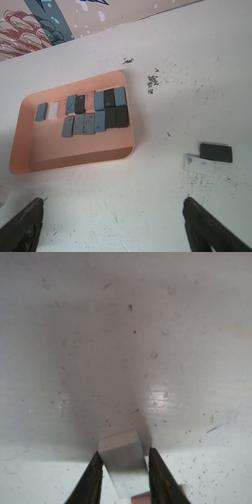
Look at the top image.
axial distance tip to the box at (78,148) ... 0.198 metres.
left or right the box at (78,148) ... Left.
